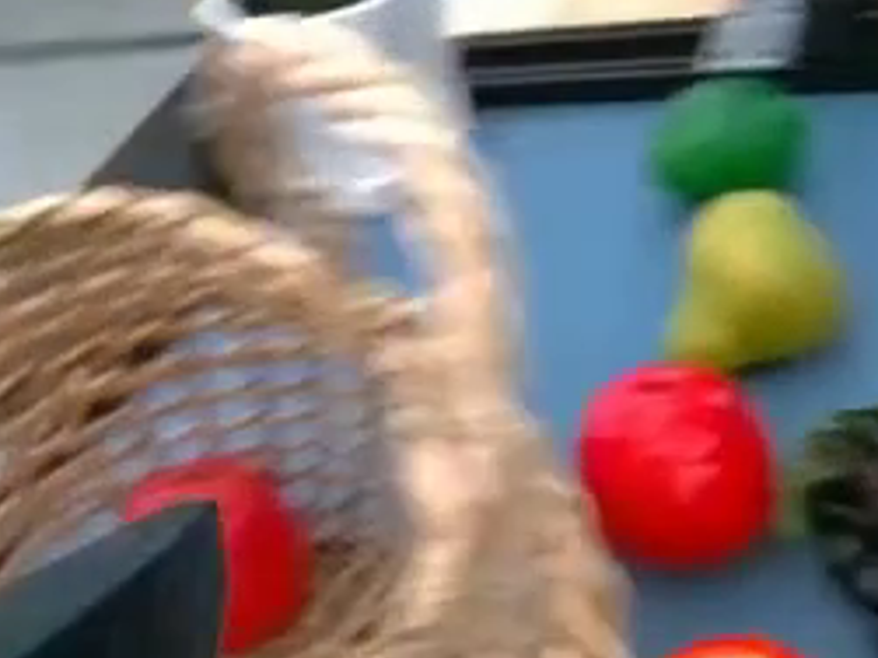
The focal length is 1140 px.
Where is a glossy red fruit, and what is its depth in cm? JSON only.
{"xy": [676, 449], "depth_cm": 43.9}
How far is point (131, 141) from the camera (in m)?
2.77
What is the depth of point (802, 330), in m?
0.52
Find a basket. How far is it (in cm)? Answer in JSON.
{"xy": [124, 334], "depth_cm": 41.8}
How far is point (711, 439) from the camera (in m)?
0.44
